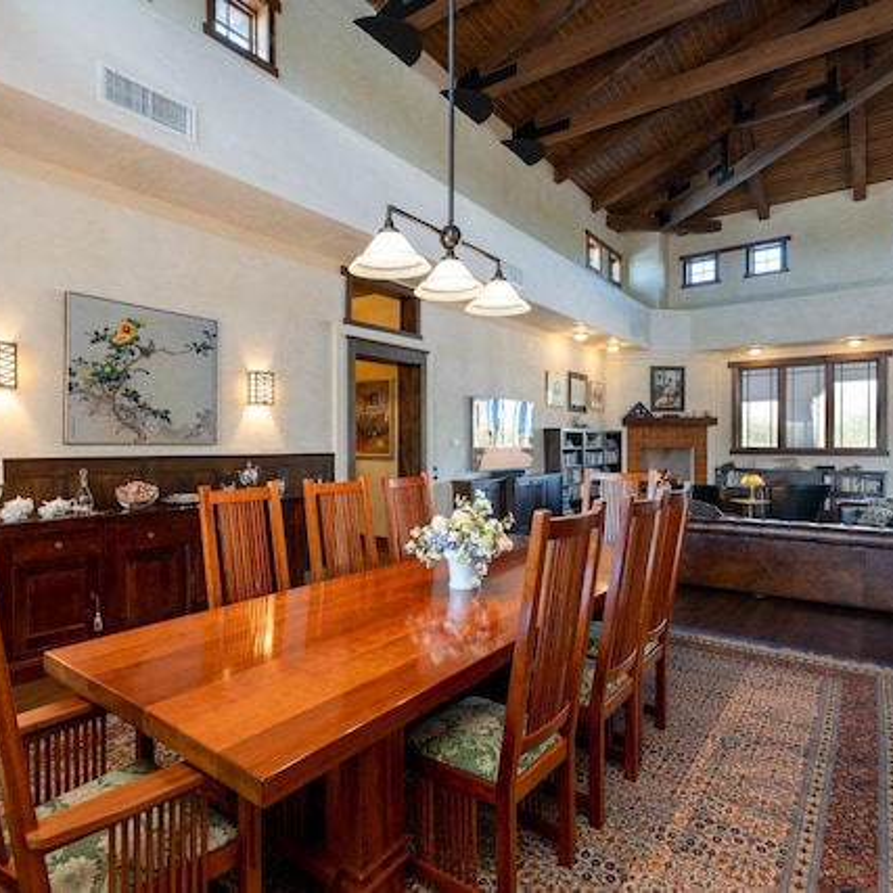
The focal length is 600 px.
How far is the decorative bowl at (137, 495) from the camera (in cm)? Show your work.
Edge pixels: (114, 494), (159, 494)
Physical size ~ 28.2 cm
Size in pixels = 159 - 114 = 45 px
Distance = focal length * physical size / size in pixels = 600 * 28.2 / 45 = 376.0 cm
